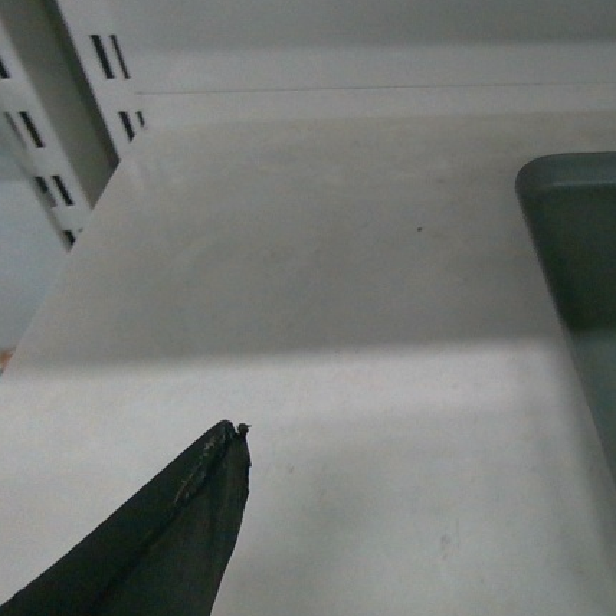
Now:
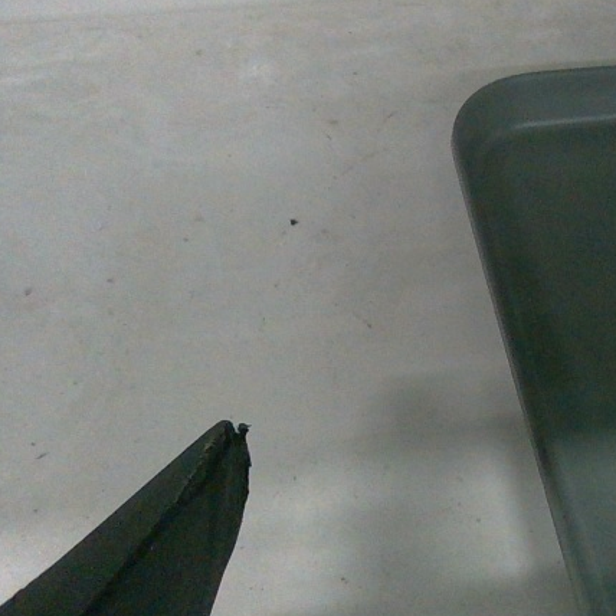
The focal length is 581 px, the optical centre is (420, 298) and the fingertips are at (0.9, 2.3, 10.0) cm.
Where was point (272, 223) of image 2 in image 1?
[407, 229]
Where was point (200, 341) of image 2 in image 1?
[370, 282]
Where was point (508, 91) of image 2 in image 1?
[549, 163]
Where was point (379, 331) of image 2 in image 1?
[472, 282]
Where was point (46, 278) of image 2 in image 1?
[282, 248]
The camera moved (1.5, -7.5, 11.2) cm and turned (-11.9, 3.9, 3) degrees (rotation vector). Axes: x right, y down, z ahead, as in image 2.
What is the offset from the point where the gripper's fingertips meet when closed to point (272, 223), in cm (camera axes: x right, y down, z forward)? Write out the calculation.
In image 1: (407, 229)
Lens distortion: small
With the camera's turn undone = (407, 229) rotated by (11.9, -3.9, -3) degrees = (359, 103)
Parallax in y = 103 - 223 = -120 px
Pixels from centre = 103 - 298 = -195 px
Depth = (focal length · move down - pixels from centre · move ahead) / parallax = (581 · (-7.5) - (-195) · 11.2) / (-120) = (-4357.5 - (-2184)) / (-120) = -2173.5 / (-120) = 18.1 cm
Right of the camera = (x - centre x) · depth / focal length = (272 - 420) · 18.1 / 581 = -4.6 cm
Down from the camera = (y - centre y) · depth / focal length = (223 - 298) · 18.1 / 581 = -2.3 cm
From the fingertips = (right, down, depth) - fingertips = (-4.6, -2.3, 18.1) - (0.9, 2.3, 10.0) = (-5.5, -4.6, 8.1) cm
If I closed now, would that point be between the fingertips? no
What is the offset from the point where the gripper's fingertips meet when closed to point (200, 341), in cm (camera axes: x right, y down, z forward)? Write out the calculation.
In image 1: (370, 282)
Lens distortion: small
With the camera's turn undone = (370, 282) rotated by (11.9, -3.9, -3) degrees = (324, 162)
Parallax in y = 162 - 341 = -179 px
Pixels from centre = 162 - 298 = -136 px
Depth = (focal length · move down - pixels from centre · move ahead) / parallax = (581 · (-7.5) - (-136) · 11.2) / (-179) = (-4357.5 - (-1523.2)) / (-179) = -2834.3 / (-179) = 15.8 cm
Right of the camera = (x - centre x) · depth / focal length = (200 - 420) · 15.8 / 581 = -6.0 cm
Down from the camera = (y - centre y) · depth / focal length = (341 - 298) · 15.8 / 581 = 1.2 cm
From the fingertips = (right, down, depth) - fingertips = (-6.0, 1.2, 15.8) - (0.9, 2.3, 10.0) = (-6.9, -1.1, 5.8) cm
If I closed now, would that point be between the fingertips? no
